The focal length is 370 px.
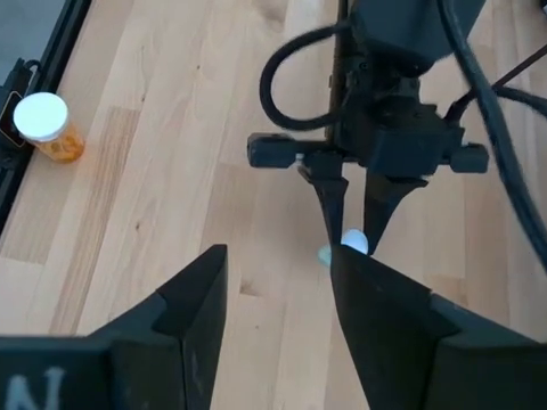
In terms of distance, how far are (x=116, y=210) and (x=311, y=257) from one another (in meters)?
0.204

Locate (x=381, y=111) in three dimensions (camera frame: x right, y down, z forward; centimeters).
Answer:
(7.0, -6.2, 25.0)

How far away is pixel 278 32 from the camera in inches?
18.40

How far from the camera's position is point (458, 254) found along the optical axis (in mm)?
421

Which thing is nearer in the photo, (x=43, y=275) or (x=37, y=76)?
(x=43, y=275)

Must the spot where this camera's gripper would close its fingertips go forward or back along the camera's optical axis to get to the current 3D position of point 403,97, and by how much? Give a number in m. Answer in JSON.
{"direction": "forward", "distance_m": 0.155}

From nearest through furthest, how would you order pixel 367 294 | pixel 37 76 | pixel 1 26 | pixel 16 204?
pixel 367 294
pixel 16 204
pixel 37 76
pixel 1 26

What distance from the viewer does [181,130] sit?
15.81 inches

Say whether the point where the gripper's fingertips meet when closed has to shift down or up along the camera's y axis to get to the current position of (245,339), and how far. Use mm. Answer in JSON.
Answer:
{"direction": "down", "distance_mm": 110}

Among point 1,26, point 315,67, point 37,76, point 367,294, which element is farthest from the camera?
point 1,26

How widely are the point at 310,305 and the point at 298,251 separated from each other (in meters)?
0.055

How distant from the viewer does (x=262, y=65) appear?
1.467 ft

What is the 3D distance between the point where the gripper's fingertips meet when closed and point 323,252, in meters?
0.281

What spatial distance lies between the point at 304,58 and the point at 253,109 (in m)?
0.101

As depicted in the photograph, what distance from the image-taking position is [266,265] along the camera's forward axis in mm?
376

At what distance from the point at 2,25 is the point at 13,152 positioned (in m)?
1.415

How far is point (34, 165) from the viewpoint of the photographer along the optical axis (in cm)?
36.0

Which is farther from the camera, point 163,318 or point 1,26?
point 1,26

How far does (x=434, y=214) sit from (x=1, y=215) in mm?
455

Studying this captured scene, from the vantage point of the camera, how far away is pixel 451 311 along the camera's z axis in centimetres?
7.2

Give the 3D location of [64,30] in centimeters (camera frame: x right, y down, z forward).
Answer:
(-24.6, -20.6, 41.1)

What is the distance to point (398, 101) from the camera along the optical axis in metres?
0.258

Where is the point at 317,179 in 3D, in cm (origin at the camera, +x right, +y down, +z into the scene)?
(3.3, -2.0, 29.0)

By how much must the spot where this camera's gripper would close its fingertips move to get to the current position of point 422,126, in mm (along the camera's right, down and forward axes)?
(89, -65, 123)

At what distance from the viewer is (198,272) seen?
0.086m

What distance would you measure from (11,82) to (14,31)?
53.73 inches

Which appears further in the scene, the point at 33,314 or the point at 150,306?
the point at 33,314
